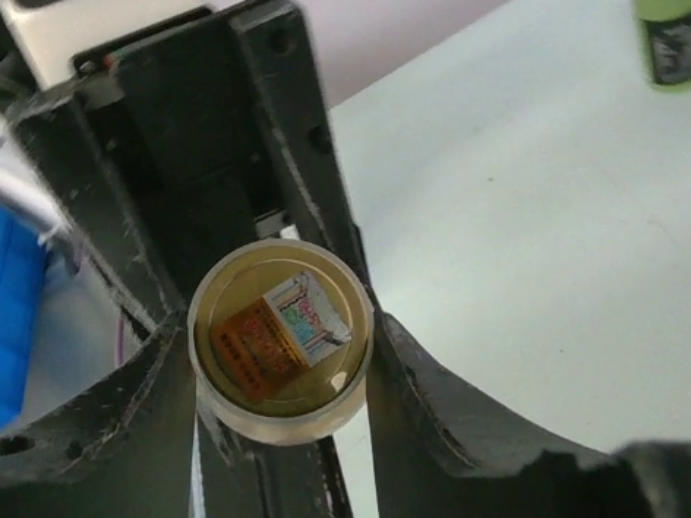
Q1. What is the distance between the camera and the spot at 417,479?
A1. 8.0 cm

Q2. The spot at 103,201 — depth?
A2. 18.5 cm

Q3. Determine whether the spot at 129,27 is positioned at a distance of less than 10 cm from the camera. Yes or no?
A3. no

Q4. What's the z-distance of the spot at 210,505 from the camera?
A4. 54.5 cm

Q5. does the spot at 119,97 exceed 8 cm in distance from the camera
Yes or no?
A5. yes

